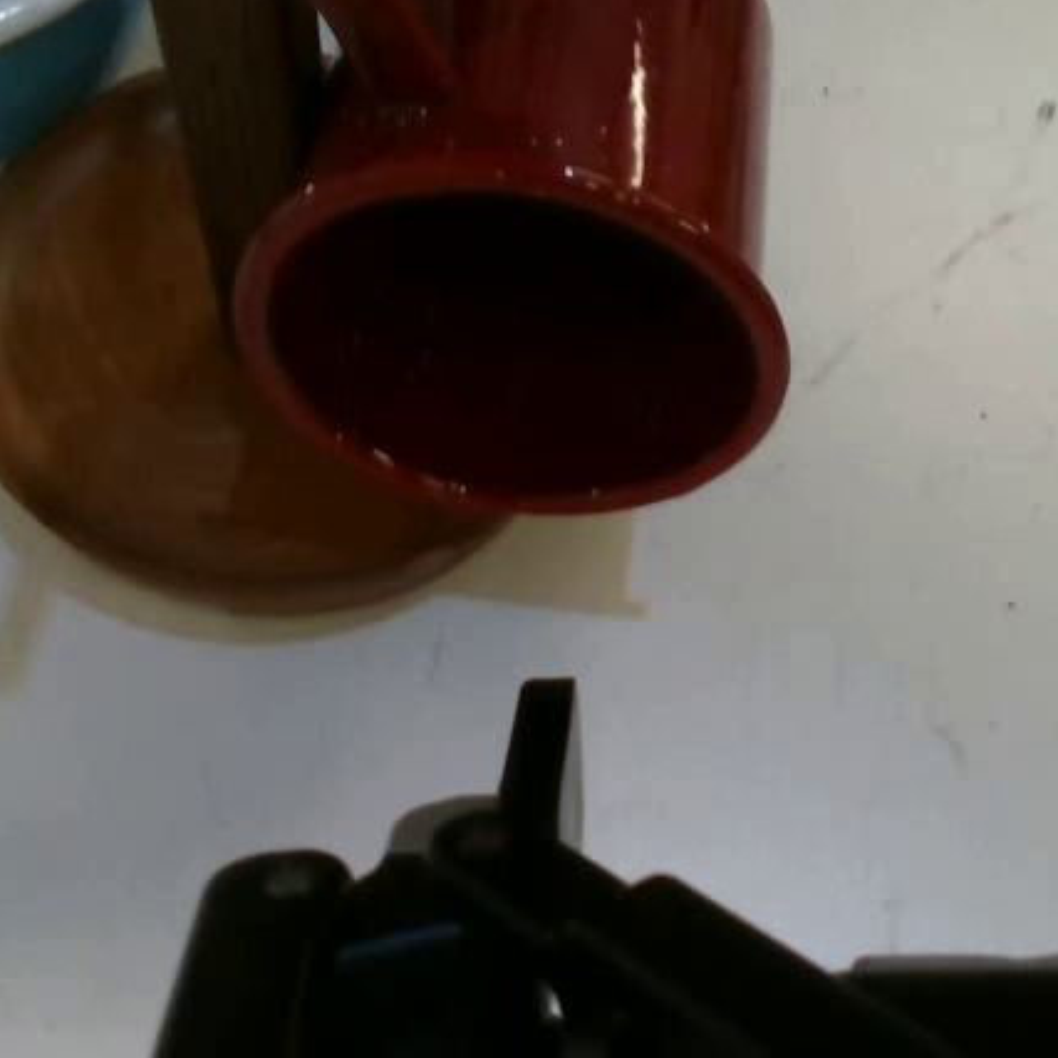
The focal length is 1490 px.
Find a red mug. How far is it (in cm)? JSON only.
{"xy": [509, 303], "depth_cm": 33.0}
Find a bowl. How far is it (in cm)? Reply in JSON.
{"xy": [1, 65], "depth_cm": 33.2}
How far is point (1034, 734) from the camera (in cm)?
34.0
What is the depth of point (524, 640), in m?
0.339
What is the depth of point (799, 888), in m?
0.319
